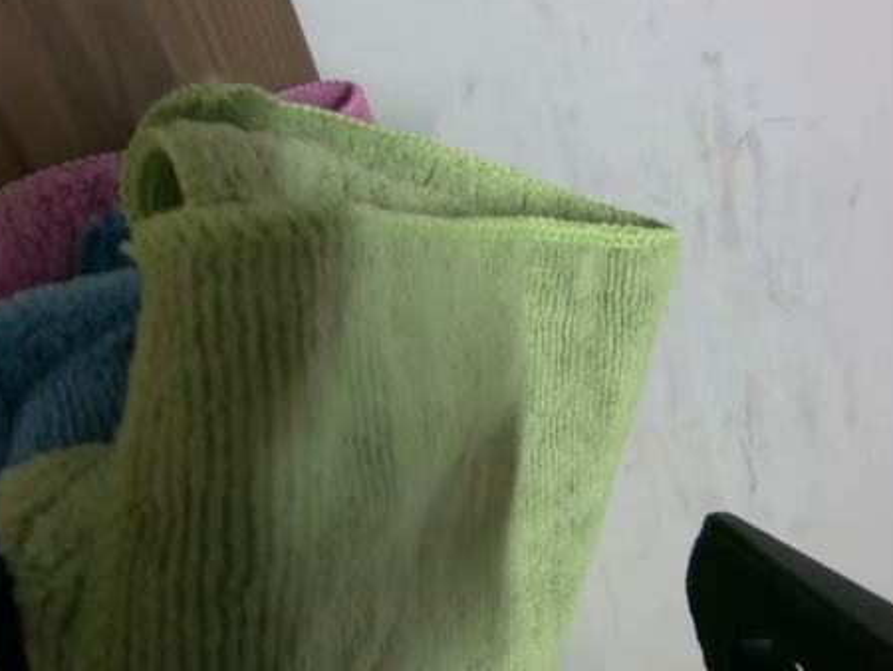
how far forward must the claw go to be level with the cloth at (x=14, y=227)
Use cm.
Approx. 5.6 cm
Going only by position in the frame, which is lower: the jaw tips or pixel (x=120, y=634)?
Pixel (x=120, y=634)
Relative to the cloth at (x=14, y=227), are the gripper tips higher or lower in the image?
Lower
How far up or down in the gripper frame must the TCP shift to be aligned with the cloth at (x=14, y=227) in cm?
Up: 3.0 cm
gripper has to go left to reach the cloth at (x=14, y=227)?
Yes
